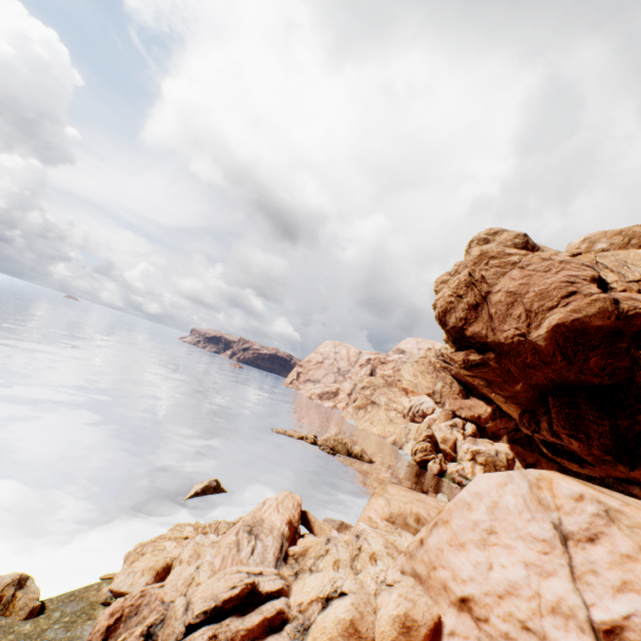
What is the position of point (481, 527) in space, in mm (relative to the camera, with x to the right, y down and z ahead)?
(4306, 5541, 8586)

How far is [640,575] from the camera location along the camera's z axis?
6.95 meters

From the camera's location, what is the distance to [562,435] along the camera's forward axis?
115 feet

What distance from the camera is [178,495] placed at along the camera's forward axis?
75.6ft

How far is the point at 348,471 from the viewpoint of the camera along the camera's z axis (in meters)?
43.2

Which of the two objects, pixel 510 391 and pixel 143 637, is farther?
pixel 510 391

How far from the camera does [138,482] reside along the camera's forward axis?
23.0 m

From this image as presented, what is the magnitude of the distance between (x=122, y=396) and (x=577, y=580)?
4857 cm

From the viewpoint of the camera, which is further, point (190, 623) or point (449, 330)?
point (449, 330)

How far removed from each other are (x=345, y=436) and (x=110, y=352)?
191 ft

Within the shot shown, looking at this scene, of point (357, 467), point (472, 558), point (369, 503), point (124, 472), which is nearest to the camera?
point (472, 558)

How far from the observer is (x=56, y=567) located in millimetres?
13977

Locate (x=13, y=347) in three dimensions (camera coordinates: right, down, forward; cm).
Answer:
(-4789, 414, 5000)

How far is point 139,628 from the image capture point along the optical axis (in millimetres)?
9633

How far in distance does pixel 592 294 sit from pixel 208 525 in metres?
35.6

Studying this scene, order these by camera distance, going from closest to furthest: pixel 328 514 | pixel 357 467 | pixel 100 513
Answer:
pixel 100 513 < pixel 328 514 < pixel 357 467

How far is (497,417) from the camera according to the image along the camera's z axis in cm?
7056

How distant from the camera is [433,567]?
341 inches

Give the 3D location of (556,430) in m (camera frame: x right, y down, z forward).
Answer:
(26.19, 12.18, 35.59)

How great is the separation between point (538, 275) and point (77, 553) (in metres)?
42.2

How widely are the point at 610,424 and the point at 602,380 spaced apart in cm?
441

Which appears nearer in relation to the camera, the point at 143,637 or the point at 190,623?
the point at 190,623

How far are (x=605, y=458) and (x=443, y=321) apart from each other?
850 inches
